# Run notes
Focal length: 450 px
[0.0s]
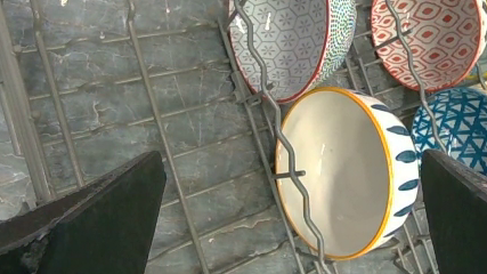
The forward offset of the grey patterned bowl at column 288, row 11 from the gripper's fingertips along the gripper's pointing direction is 17.6cm.
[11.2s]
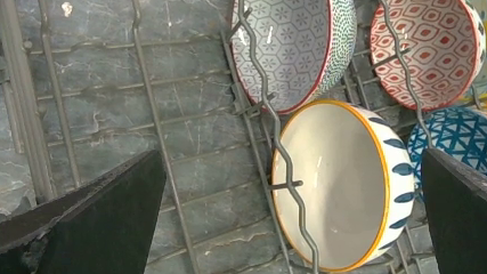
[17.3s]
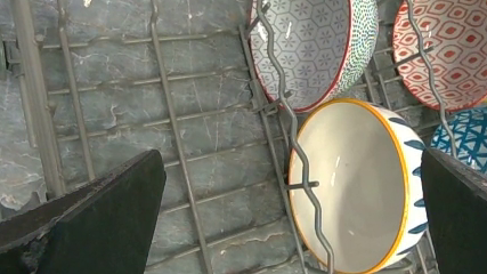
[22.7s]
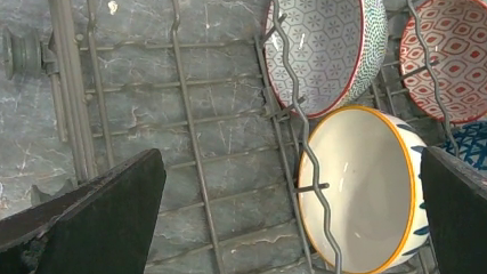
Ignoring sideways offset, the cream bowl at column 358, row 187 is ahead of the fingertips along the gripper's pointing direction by 6.6cm.
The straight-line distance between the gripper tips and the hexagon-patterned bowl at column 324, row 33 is 19.7cm.
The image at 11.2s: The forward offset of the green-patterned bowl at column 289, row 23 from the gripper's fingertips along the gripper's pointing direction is 17.3cm.
